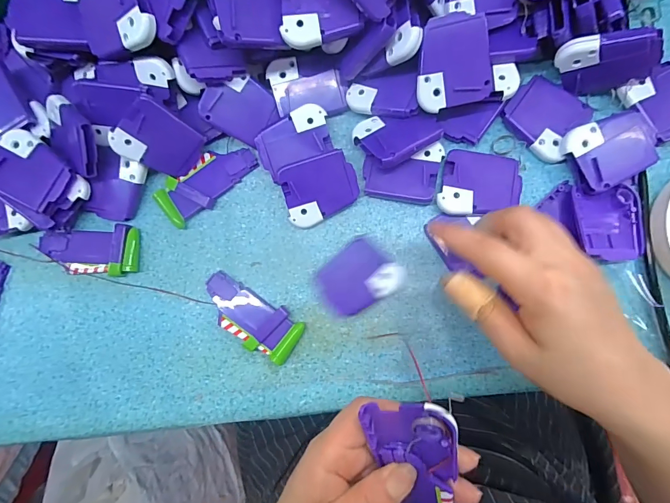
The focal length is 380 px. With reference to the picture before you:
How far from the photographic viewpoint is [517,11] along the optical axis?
27.8 centimetres

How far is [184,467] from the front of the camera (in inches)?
27.87

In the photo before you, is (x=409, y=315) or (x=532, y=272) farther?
(x=409, y=315)

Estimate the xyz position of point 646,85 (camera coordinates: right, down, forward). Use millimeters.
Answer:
(240, -128, 292)

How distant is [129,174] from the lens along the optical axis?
0.32 meters

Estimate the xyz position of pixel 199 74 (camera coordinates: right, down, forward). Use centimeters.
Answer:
(-10.2, -13.4, 29.1)

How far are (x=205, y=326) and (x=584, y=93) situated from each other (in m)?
0.37

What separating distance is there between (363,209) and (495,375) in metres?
0.17

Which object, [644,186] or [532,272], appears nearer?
[532,272]

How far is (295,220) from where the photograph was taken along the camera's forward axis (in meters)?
0.32

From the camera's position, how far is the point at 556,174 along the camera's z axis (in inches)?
12.26

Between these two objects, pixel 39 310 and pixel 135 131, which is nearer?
pixel 135 131

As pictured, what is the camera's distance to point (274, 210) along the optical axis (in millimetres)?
330

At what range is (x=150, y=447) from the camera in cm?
69.4

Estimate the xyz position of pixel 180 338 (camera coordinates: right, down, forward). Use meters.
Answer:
(-0.132, 0.074, 0.327)

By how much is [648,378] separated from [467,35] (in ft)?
0.80

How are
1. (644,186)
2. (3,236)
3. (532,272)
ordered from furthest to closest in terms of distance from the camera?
(3,236), (644,186), (532,272)

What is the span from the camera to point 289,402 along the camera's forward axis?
316 millimetres

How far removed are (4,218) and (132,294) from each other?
0.12m

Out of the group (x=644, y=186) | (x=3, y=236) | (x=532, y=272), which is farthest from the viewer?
(x=3, y=236)

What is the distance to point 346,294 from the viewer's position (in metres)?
0.32

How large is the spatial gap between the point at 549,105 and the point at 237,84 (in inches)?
9.90

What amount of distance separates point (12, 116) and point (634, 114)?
1.618 feet
